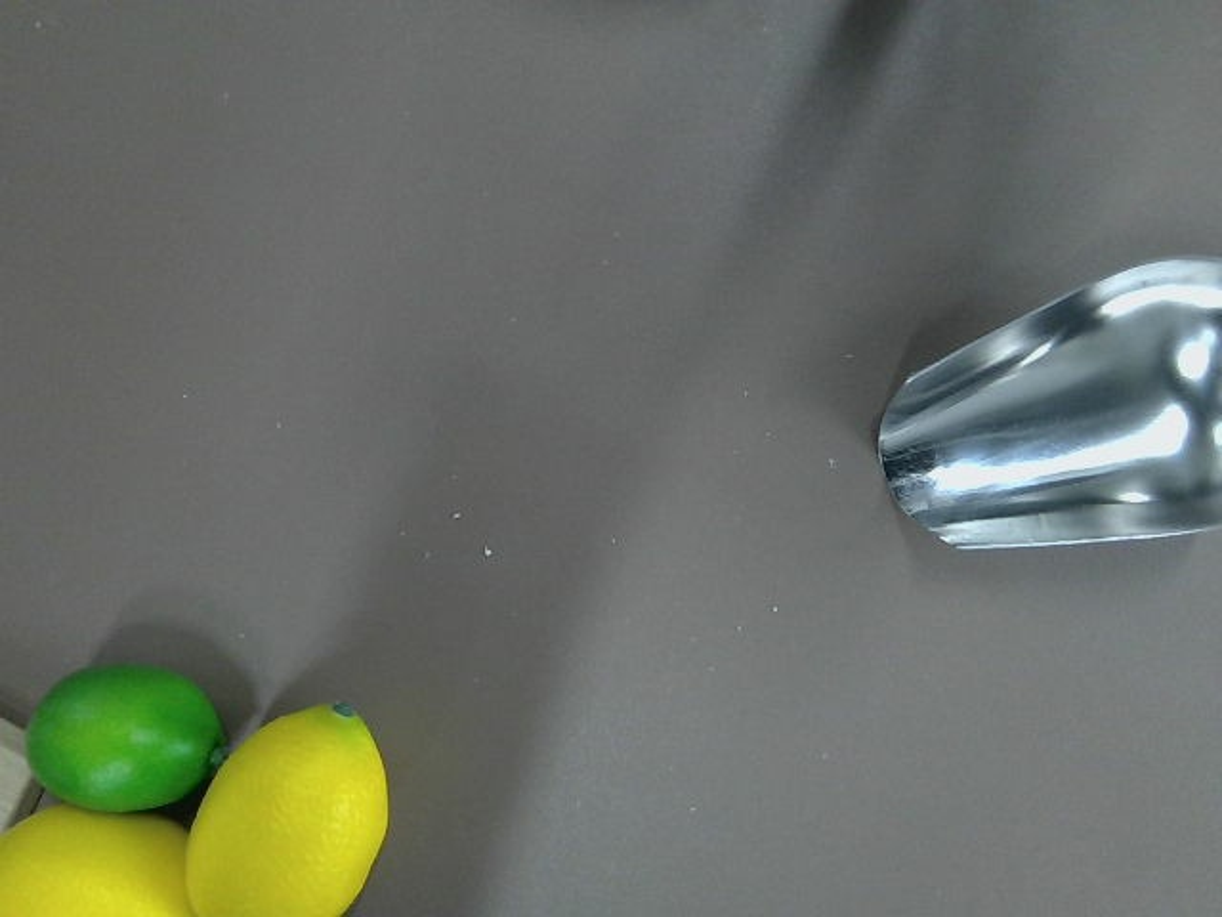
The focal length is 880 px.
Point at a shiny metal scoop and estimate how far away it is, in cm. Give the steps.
Position in the image: (1072, 428)
Edge pixels: (1047, 306), (1060, 542)
Size in pixels = √((1060 − 1047)² + (542 − 306)²) = 236 px
True size ≈ 9.0 cm
Distance = focal length × true size ÷ size in pixels = 880 × 9.0 ÷ 236 = 33.6 cm
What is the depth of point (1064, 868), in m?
0.347
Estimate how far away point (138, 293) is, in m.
0.366
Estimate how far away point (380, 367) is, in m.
0.361
